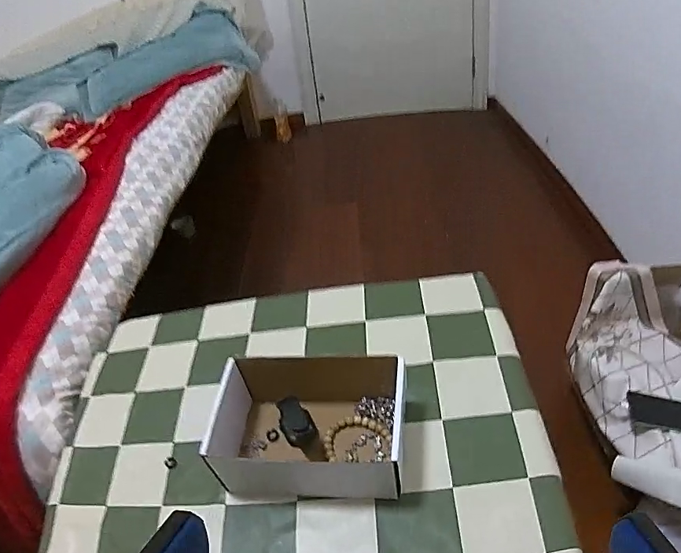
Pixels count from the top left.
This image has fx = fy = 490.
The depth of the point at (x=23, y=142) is 995 mm.
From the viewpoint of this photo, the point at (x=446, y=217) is 1599 mm away.
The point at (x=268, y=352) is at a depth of 594 mm.
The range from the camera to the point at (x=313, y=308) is 644 mm.
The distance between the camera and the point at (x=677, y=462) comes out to 591 mm.
